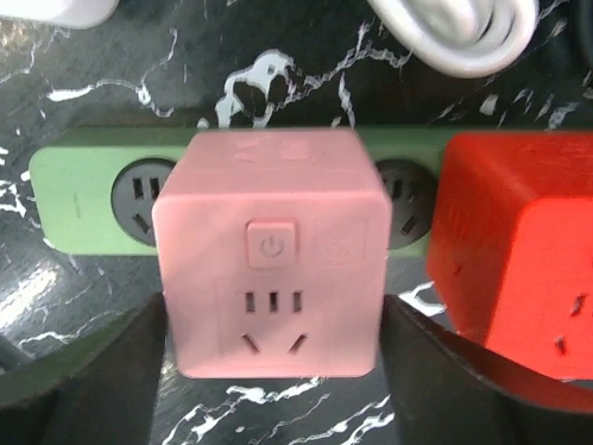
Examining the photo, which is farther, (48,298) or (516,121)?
(48,298)

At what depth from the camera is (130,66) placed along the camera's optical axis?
18.3 cm

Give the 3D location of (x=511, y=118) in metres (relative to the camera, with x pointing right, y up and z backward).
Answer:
(0.089, 0.043, -0.197)

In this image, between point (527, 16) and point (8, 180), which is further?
point (8, 180)

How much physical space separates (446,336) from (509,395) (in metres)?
0.035

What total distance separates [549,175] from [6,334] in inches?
10.15

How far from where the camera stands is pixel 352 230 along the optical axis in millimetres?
119

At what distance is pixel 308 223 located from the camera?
0.387 feet

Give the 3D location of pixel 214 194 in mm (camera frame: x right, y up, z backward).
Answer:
(-21, 7, -116)

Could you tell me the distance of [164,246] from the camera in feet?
0.394

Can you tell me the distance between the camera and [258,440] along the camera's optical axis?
0.276m

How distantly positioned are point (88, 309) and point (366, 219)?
174 millimetres

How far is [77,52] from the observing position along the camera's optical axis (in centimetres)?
18.0

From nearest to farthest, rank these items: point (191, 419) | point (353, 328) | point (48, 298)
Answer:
point (353, 328) → point (48, 298) → point (191, 419)

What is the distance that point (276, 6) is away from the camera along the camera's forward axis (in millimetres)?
176

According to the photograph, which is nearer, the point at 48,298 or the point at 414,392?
the point at 414,392

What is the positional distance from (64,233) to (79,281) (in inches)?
2.00

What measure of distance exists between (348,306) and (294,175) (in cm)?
3.9

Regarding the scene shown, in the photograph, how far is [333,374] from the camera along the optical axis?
0.138 meters

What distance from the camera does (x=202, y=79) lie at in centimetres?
18.6

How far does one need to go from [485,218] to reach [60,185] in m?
0.149

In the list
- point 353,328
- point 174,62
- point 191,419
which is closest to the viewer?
point 353,328

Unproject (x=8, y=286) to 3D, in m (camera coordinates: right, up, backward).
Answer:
(-0.143, -0.032, -0.224)
